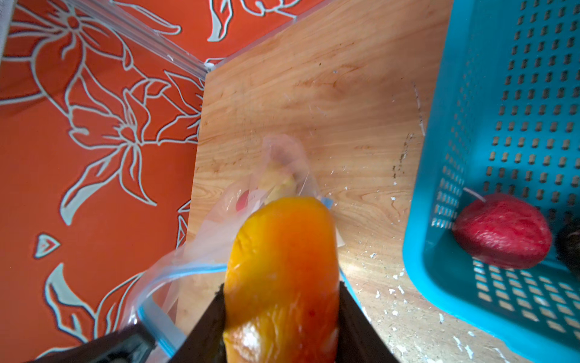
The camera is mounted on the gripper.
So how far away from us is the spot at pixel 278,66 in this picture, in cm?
43.6 cm
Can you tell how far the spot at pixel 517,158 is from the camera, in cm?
20.4 cm
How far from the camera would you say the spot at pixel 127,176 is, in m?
0.512 m
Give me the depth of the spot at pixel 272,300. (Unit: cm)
6.9 cm
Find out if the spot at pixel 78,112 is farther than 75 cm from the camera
no
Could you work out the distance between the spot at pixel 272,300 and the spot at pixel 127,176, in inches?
23.2 in
